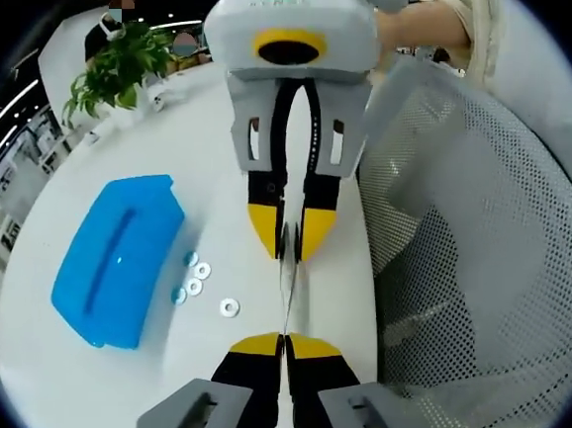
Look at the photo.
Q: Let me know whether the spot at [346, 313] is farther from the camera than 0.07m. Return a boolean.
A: true
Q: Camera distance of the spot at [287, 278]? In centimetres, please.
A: about 16.4cm
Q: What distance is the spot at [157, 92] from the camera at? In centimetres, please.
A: about 75.4cm
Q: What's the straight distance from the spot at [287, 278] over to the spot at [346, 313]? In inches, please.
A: about 2.2in
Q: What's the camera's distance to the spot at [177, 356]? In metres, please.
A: about 0.122m
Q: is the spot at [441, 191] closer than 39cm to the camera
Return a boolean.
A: true
